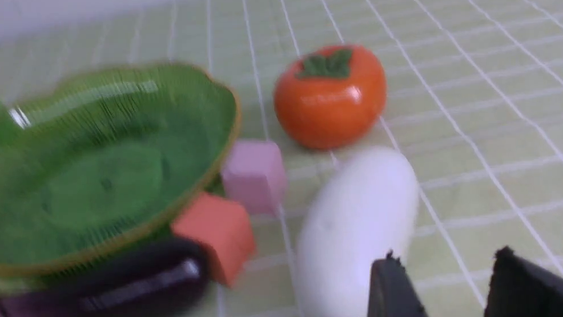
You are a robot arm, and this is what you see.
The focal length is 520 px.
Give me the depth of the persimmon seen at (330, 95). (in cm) The depth is 36.7 cm.
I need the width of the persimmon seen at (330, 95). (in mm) The persimmon seen at (330, 95): about 84 mm.
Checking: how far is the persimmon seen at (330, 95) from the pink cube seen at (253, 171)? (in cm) I get 7.9 cm.
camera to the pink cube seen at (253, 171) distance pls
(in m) Maybe 0.346 m.
